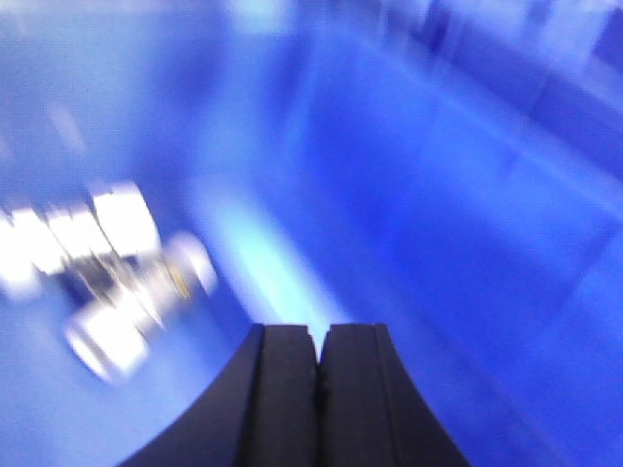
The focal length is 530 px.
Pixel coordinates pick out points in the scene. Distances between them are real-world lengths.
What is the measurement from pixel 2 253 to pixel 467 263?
0.30 m

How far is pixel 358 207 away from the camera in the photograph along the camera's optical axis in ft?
1.41

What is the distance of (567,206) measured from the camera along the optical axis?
301mm

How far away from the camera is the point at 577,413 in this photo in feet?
1.06

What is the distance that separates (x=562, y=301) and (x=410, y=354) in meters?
0.12

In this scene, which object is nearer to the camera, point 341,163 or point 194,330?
point 194,330

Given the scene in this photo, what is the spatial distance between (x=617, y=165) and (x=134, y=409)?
38.0 centimetres

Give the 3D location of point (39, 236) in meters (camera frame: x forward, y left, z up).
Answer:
(0.356, 0.181, -0.002)

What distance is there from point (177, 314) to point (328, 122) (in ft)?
0.70

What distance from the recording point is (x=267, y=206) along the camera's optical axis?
46.6 cm

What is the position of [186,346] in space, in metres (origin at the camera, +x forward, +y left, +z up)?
(0.336, 0.078, -0.070)

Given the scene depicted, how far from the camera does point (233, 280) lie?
0.39 meters

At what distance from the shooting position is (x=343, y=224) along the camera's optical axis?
434 mm

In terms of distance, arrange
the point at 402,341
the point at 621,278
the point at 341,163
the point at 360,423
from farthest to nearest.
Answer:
1. the point at 341,163
2. the point at 402,341
3. the point at 621,278
4. the point at 360,423

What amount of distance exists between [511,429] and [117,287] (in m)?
0.27

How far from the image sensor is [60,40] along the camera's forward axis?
331 millimetres

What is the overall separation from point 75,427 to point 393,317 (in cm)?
22.2

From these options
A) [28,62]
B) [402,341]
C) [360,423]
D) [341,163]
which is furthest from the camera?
[341,163]

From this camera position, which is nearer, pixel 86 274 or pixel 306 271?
pixel 86 274

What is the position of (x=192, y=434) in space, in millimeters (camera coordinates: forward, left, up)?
(75, 16, -28)

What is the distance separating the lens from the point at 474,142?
1.126 feet

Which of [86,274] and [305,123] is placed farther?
[305,123]

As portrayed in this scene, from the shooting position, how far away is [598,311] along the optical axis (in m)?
0.30
